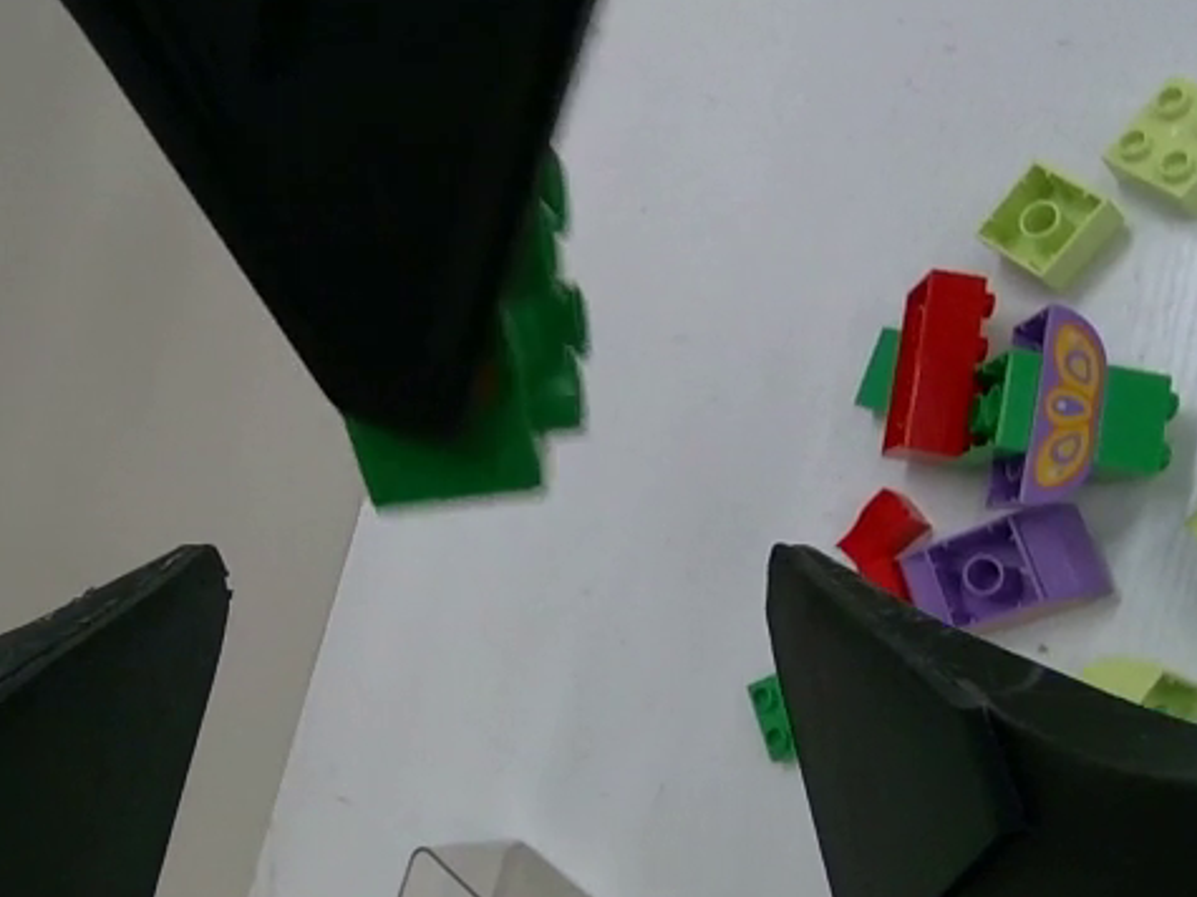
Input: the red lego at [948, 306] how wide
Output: ~26 millimetres
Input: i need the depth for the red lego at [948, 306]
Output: ~335 millimetres
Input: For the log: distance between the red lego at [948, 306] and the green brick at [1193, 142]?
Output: ~86 millimetres
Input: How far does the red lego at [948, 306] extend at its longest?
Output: ~64 millimetres
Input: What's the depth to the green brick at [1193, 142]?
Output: ~308 millimetres
